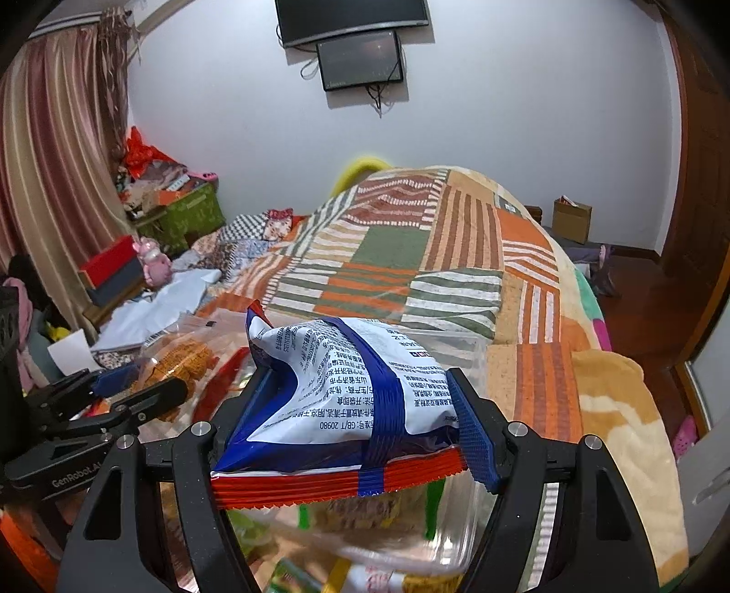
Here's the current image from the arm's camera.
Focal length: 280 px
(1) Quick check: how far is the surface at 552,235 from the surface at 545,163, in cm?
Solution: 42.1 cm
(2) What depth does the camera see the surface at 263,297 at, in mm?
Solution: 424 mm
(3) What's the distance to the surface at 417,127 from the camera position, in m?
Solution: 1.211 m
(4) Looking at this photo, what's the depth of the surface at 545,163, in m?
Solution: 1.140 m
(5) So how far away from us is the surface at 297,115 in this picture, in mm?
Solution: 1264 mm
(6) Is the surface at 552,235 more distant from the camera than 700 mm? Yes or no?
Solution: Yes
